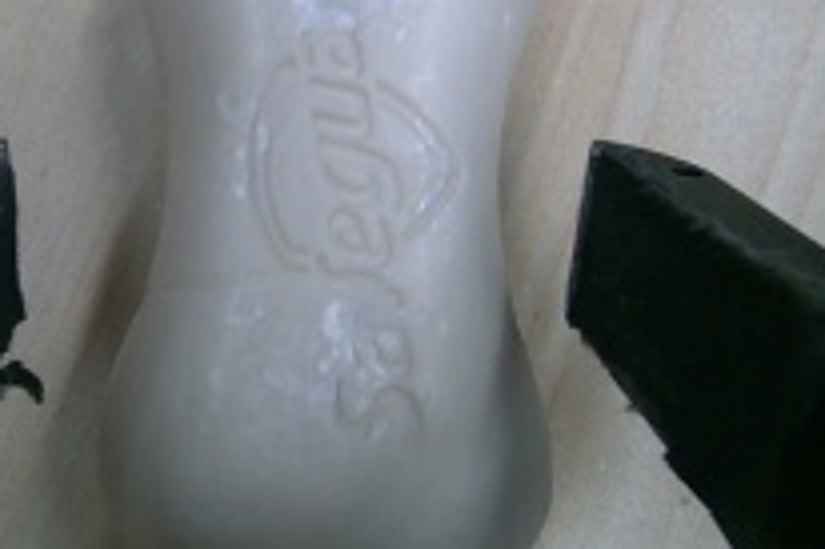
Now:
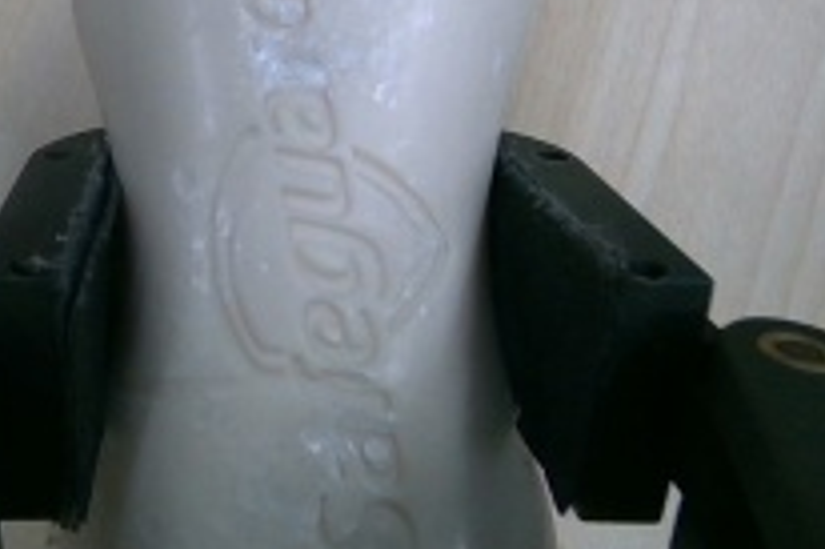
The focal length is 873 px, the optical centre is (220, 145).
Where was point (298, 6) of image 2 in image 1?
moved
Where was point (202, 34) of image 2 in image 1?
moved
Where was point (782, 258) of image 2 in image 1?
[822, 73]
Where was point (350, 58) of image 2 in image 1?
moved
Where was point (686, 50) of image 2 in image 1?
out of view
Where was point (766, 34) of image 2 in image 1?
out of view
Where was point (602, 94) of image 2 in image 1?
out of view
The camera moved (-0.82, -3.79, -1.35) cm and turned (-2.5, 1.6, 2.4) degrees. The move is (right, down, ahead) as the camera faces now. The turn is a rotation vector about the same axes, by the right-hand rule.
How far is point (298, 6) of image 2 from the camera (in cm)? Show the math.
Match in image 1: it moved, so can't triangulate
Depth by eye ≈ 7.4 cm
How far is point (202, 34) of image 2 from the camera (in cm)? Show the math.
Match in image 1: it moved, so can't triangulate
Depth by eye ≈ 7.4 cm
